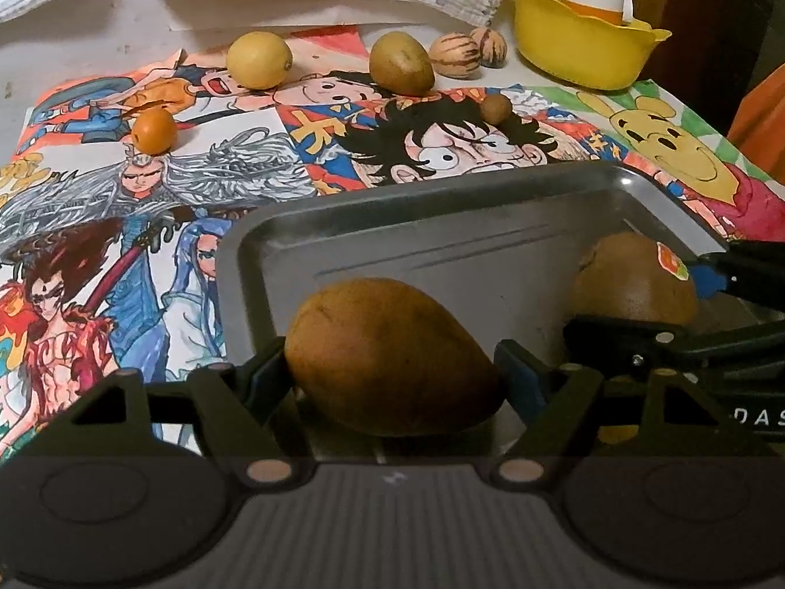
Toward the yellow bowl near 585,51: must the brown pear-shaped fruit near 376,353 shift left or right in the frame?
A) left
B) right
B
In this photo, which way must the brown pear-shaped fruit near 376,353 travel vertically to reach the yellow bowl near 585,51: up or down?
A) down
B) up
B
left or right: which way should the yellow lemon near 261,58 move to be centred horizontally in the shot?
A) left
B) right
B
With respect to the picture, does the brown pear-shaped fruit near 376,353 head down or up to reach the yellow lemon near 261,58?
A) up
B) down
A
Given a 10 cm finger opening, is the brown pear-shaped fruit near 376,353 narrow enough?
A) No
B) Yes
B
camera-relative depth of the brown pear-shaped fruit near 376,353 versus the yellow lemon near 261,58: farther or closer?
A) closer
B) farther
A
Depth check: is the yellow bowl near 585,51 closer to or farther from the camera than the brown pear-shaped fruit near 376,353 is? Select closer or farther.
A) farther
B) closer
A
